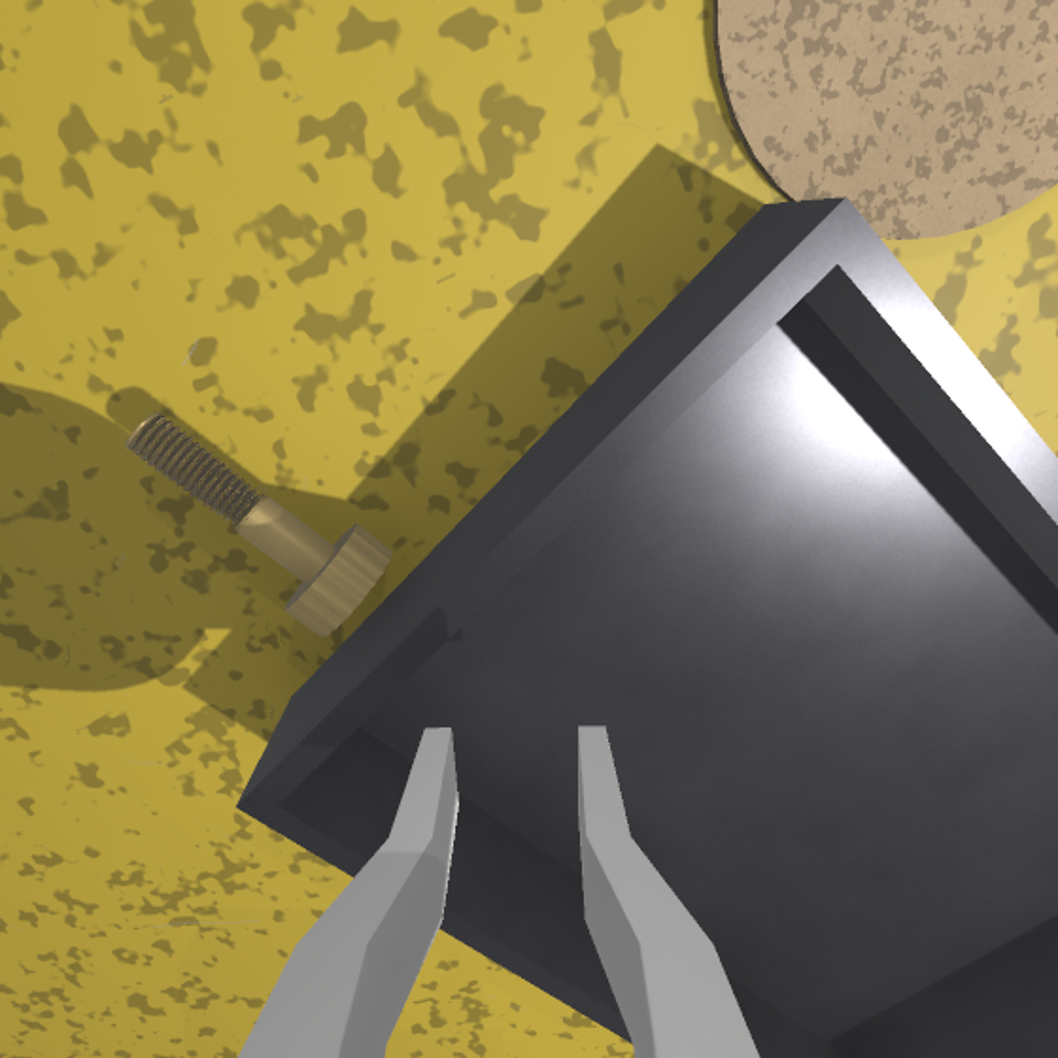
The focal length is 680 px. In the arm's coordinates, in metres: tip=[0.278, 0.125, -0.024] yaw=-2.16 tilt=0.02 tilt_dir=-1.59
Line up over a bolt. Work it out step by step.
Bolt: at (271, 528)
Going straight down, the gripper lands at: (520, 627)
Error right in the picture ≈ -0.060 m
Error up in the picture ≈ 0.041 m
Picture right, in the arm's axes = (cos(yaw), sin(yaw)) = (cos(-2.16), sin(-2.16)) = (-0.556, -0.831)
Picture up, in the arm's axes = (-sin(yaw), cos(yaw)) = (0.831, -0.556)
Move = error right · picture right + error up · picture up = -0.060 · (-0.556, -0.831) + 0.041 · (0.831, -0.556) = (0.067, 0.027) m
Goal = tip + move = (0.278, 0.125) + (0.067, 0.027) = (0.345, 0.152) m
Distance to move = √(0.067² + 0.027²) = 0.072 m
Lined up already (within 0.02 m)? 0.072 ≥ 0.02, so no
